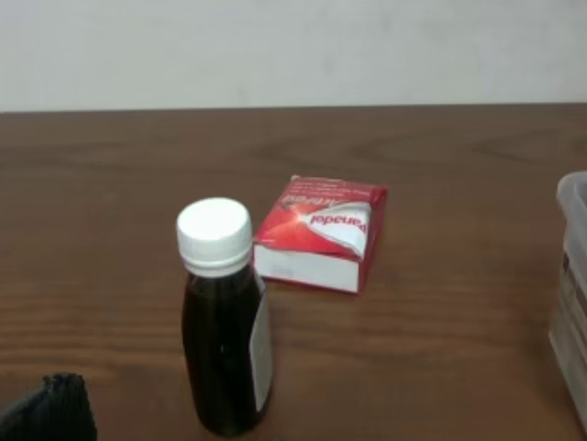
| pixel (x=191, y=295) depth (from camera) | 258 mm |
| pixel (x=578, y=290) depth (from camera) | 269 mm |
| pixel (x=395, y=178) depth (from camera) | 490 mm |
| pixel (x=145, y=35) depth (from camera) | 576 mm |
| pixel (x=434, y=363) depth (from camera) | 324 mm |
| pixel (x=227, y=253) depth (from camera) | 246 mm |
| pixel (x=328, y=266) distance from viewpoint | 366 mm |
